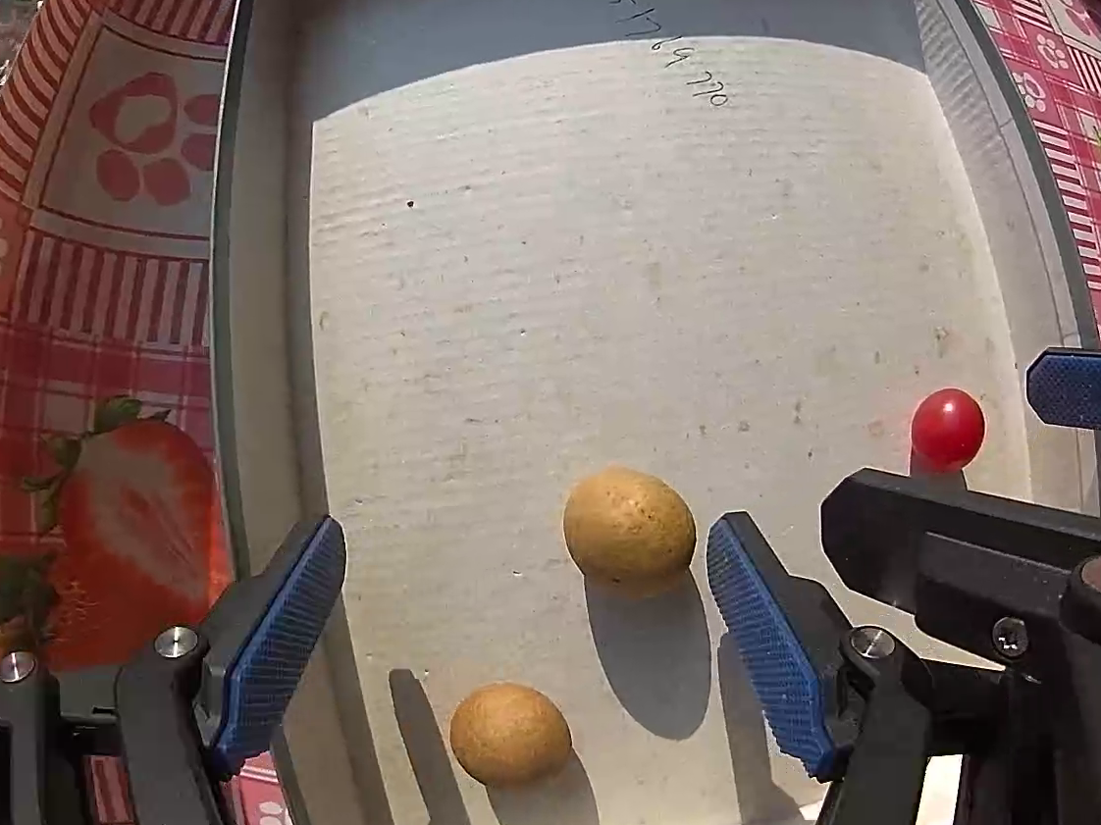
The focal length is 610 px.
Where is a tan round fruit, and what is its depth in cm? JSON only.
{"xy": [630, 530], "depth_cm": 11.0}
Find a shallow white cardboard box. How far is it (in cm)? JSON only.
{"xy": [618, 240], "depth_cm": 14.2}
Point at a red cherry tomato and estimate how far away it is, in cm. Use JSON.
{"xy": [949, 429], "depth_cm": 11.6}
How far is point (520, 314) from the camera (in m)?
0.14
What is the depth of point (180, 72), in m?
0.15
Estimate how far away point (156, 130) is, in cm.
14.3
